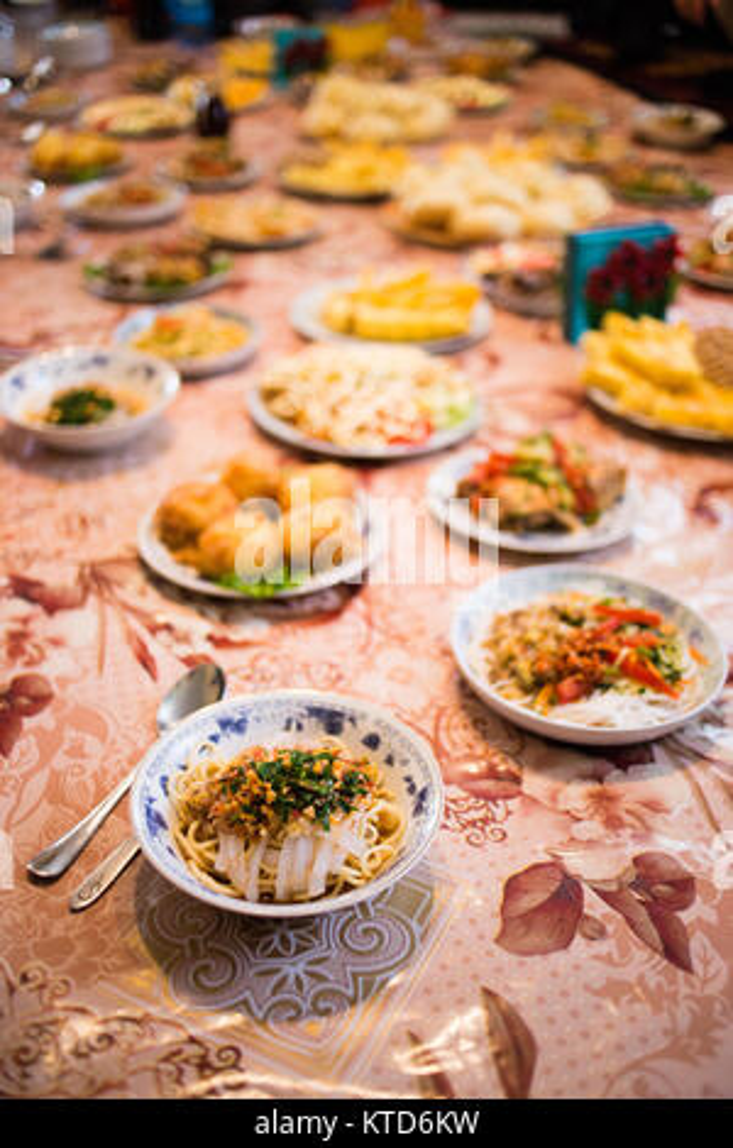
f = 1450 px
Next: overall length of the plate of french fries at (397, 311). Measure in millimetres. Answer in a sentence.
The overall length of the plate of french fries at (397, 311) works out to 196 millimeters.
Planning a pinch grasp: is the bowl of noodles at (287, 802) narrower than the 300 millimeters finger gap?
yes
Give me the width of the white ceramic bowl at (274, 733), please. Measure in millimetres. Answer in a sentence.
The physical width of the white ceramic bowl at (274, 733) comes out to 187 millimeters.
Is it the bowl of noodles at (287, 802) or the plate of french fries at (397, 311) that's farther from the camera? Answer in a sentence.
Of the bowl of noodles at (287, 802) and the plate of french fries at (397, 311), the one sitting further away is the plate of french fries.
